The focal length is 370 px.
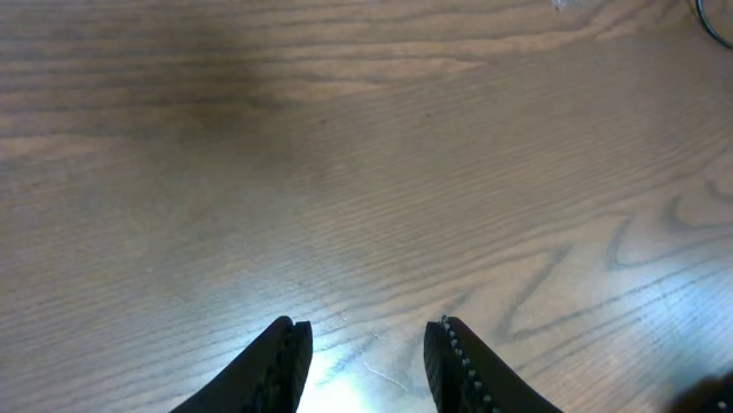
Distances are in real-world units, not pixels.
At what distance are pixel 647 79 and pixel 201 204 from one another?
0.455m

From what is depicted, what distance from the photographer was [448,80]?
1.043 ft

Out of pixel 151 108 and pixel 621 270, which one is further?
pixel 621 270

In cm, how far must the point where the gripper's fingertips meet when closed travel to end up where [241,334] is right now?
18.5

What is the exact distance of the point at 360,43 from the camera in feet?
0.972

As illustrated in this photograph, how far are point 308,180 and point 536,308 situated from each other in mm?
226

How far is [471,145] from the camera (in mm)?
319

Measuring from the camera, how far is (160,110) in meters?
0.247

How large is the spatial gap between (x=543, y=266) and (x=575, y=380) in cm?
10.7

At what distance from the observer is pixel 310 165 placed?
27.6cm

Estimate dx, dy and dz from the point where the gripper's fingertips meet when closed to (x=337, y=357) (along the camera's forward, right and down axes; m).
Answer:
(0.174, -0.022, 0.075)

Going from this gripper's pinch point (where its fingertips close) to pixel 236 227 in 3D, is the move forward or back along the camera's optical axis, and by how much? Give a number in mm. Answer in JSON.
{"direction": "forward", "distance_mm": 161}

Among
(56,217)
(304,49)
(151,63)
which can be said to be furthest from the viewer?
(304,49)

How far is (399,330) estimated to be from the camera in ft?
0.936

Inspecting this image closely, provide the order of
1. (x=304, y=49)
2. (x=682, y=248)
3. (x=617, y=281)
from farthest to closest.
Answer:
(x=682, y=248)
(x=617, y=281)
(x=304, y=49)

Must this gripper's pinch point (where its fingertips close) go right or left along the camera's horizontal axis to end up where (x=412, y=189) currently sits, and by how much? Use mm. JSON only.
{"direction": "right", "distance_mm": 36}

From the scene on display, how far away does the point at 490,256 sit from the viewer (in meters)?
0.316

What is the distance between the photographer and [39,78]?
22.8cm

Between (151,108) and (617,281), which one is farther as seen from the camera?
(617,281)

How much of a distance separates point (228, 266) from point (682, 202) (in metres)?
0.455

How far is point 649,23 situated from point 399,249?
0.384m

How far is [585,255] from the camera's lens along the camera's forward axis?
347 millimetres

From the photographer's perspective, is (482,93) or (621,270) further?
(621,270)

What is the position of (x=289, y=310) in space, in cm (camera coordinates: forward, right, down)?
(26.2, -5.6, 7.3)

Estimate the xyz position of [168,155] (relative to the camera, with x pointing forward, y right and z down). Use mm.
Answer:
(247, -134, -34)

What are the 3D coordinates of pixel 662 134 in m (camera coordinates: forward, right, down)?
(0.393, 0.313, -0.077)

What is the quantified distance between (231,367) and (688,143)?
515 mm
